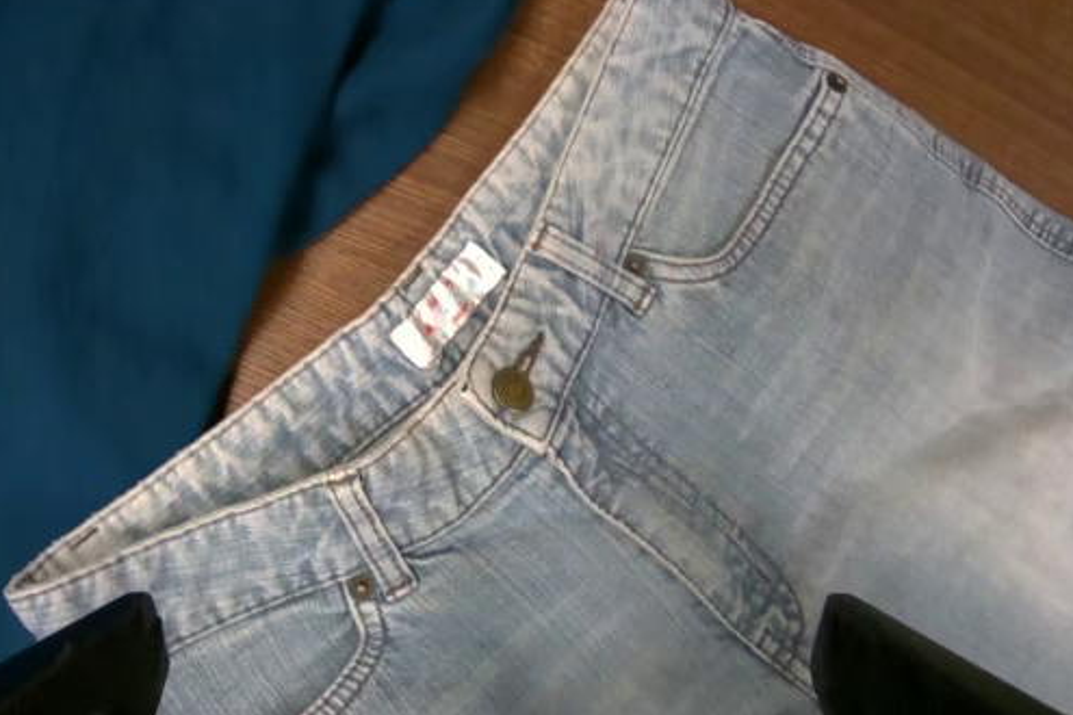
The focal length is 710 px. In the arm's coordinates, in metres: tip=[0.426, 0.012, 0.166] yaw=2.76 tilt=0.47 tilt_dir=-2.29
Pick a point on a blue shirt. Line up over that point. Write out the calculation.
Blue shirt: pixel (18, 248)
Where the gripper would land: (417, 467)
Error right in the picture ~ -0.122 m
Error up in the picture ~ 0.072 m
Picture right, in the arm's axes = (cos(yaw), sin(yaw)) = (cos(2.76), sin(2.76)) = (-0.928, 0.372)
Picture up, in the arm's axes = (-sin(yaw), cos(yaw)) = (-0.372, -0.928)
Move = error right * picture right + error up * picture up = -0.122 * (-0.928, 0.372) + 0.072 * (-0.372, -0.928) = (0.086, -0.112) m
Goal = tip + move = (0.426, 0.012) + (0.086, -0.112) = (0.512, -0.100) m
Length of the move = sqrt(0.086**2 + (-0.112)**2) = 0.141 m
Lined up before the move (within 0.02 m)? 0.141 >= 0.02, so no
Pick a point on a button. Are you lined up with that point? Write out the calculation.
Button: pixel (512, 388)
Where the gripper would land: (417, 467)
Error right in the picture ~ 0.036 m
Error up in the picture ~ 0.029 m
Picture right, in the arm's axes = (cos(yaw), sin(yaw)) = (cos(2.76), sin(2.76)) = (-0.928, 0.372)
Picture up, in the arm's axes = (-sin(yaw), cos(yaw)) = (-0.372, -0.928)
Move = error right * picture right + error up * picture up = 0.036 * (-0.928, 0.372) + 0.029 * (-0.372, -0.928) = (-0.044, -0.014) m
Goal = tip + move = (0.426, 0.012) + (-0.044, -0.014) = (0.382, -0.002) m
Length of the move = sqrt((-0.044)**2 + (-0.014)**2) = 0.046 m
Lined up (within 0.02 m)? 0.046 >= 0.02, so no
